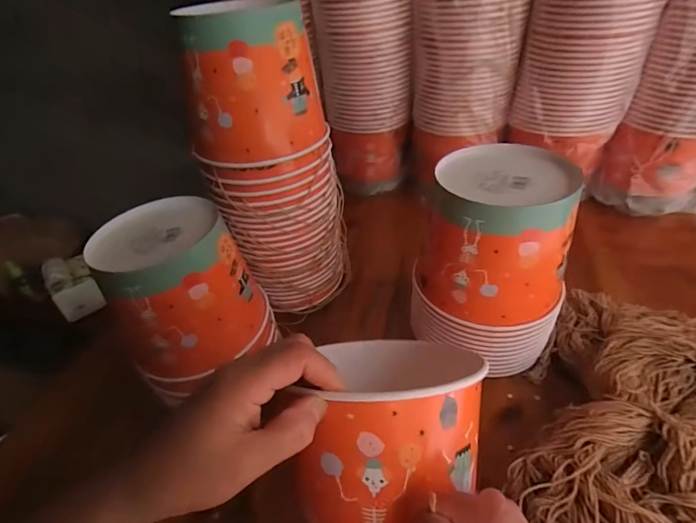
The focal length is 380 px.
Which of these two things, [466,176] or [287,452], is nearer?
[287,452]

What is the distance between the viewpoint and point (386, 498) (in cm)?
22.5

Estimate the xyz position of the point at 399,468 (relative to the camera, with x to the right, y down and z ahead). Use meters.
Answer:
(0.030, 0.124, 0.225)

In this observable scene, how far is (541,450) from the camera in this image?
0.34 m

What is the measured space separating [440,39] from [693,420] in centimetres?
55.2

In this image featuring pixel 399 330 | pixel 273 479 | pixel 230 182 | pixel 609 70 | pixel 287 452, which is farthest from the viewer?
pixel 609 70

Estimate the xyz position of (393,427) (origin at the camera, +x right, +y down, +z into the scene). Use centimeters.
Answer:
(2.7, 9.9, 22.4)

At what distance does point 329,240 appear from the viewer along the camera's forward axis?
1.705 ft

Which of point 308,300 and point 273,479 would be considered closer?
point 273,479

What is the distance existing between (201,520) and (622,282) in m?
0.61

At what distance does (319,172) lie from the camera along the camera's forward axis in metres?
0.46

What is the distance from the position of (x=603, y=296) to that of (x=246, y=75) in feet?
1.65

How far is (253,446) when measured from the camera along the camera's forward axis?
0.19 m

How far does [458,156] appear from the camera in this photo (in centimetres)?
40.3

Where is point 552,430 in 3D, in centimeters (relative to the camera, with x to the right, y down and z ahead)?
(18.8, 15.7, 35.6)

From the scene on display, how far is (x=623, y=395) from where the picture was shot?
14.19 inches

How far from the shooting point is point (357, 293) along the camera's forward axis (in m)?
0.57

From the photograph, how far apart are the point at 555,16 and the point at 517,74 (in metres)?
0.09

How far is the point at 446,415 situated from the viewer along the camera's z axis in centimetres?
23.3

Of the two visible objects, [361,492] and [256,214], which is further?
[256,214]

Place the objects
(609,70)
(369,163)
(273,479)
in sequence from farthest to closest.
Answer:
(369,163), (609,70), (273,479)

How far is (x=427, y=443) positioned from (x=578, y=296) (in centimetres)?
38.2

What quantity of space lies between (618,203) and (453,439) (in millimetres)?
632
